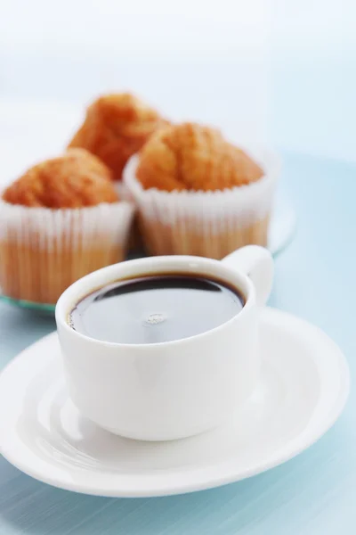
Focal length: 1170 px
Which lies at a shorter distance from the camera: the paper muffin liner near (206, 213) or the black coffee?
the black coffee
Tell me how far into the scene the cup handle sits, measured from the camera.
about 47.7 centimeters
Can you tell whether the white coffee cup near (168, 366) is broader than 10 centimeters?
no
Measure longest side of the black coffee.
about 6.6 centimeters
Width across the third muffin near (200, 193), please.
about 7.3 centimeters
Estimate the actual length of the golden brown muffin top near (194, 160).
about 6.0 centimeters
